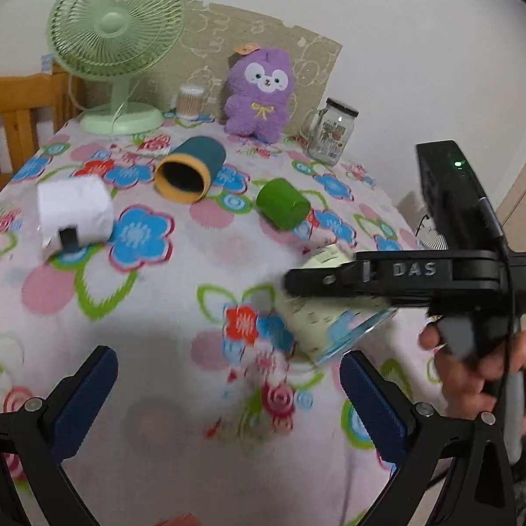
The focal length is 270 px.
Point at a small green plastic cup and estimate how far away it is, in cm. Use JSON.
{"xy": [283, 206], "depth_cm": 29.5}
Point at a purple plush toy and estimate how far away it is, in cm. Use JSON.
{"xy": [262, 82], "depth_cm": 43.5}
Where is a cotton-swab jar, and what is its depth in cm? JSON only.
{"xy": [191, 96], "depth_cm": 47.7}
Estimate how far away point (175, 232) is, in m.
0.282
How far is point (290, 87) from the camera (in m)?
0.458
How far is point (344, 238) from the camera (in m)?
0.352
